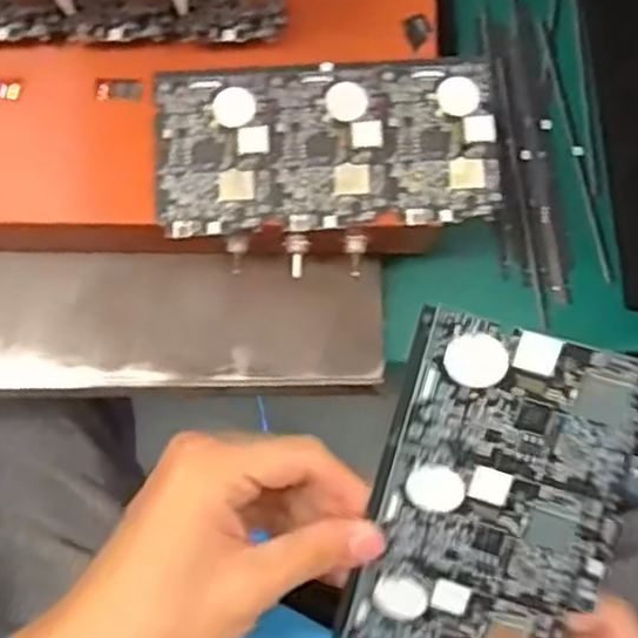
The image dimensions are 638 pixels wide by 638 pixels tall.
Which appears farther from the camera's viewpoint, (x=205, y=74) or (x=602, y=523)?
(x=205, y=74)

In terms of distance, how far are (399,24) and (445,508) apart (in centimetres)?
24.2

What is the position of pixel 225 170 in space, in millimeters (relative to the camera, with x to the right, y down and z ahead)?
(-45, -73, 378)

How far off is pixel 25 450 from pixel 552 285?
0.37 meters

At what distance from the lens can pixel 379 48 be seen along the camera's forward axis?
0.39 metres

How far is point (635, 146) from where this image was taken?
447 mm

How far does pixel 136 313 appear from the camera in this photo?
1.416ft

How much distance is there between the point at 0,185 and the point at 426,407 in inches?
9.33

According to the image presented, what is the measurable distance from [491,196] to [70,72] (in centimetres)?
21.9

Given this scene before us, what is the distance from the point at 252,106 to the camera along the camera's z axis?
0.38 meters

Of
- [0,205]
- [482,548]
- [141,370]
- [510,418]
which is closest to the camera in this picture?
[510,418]

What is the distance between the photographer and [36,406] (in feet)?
1.92

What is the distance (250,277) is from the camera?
1.433 feet

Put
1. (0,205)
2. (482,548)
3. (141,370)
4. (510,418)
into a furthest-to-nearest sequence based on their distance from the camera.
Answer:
1. (141,370)
2. (0,205)
3. (482,548)
4. (510,418)

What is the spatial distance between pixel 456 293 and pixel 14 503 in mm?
334

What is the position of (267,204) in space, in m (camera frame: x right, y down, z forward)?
(-0.025, -0.056, 0.378)

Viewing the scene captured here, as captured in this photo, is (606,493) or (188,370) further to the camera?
(188,370)

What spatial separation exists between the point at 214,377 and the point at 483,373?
19.9cm

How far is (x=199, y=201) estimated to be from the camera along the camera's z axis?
1.234 ft

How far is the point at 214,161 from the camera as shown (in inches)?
14.90

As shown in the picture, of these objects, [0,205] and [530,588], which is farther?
[0,205]

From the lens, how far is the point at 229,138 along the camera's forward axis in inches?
14.97

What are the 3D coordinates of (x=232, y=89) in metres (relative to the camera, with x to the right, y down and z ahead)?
(-0.043, -0.115, 0.384)
